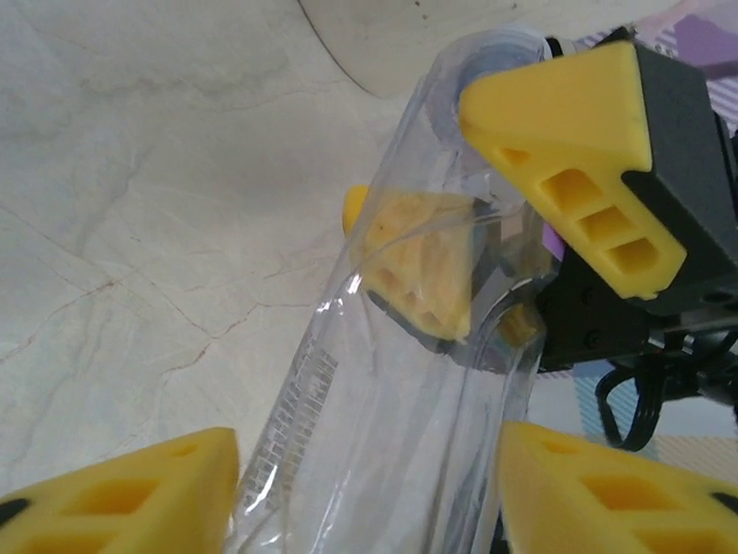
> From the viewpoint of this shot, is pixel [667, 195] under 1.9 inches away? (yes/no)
no
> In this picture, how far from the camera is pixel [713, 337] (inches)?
around 6.2 inches
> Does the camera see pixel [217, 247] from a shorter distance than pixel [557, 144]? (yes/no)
no
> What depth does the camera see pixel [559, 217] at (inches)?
around 4.1 inches
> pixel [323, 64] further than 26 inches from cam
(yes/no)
no
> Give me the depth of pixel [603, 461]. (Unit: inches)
around 2.8 inches
